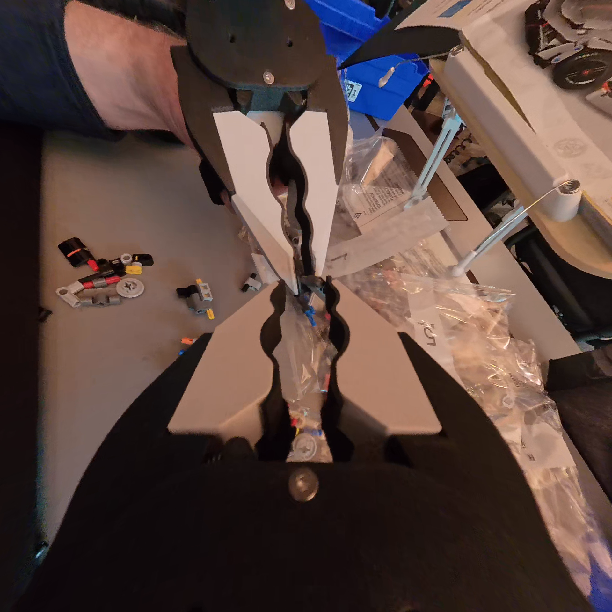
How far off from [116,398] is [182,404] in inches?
6.02

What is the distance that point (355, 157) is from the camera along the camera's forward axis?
303 millimetres

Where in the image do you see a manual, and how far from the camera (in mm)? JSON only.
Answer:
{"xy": [546, 66], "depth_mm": 214}

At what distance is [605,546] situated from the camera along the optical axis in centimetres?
23.7

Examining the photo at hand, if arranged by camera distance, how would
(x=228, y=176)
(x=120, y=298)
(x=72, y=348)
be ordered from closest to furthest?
(x=228, y=176) → (x=72, y=348) → (x=120, y=298)

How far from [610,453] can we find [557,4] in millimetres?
465

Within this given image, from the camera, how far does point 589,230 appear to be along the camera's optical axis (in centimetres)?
19.0

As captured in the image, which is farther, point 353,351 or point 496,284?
point 496,284

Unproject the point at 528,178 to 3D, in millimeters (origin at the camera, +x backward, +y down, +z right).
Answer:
(-210, -104, 182)

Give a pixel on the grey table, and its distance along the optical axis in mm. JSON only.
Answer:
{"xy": [132, 347], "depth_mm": 195}

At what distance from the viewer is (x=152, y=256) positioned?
0.233 metres

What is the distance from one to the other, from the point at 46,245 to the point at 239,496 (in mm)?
263

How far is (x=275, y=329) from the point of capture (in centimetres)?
10.3

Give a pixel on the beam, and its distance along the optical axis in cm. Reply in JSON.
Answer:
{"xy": [313, 283], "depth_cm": 15.1}

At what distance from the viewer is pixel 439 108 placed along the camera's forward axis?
2.190 metres

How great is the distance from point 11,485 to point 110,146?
11.69 inches

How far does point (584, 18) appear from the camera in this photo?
21.0 centimetres

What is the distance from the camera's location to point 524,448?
26.0 cm

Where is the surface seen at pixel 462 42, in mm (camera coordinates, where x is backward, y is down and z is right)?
(-261, -268, 159)

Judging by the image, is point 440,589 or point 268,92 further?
point 268,92
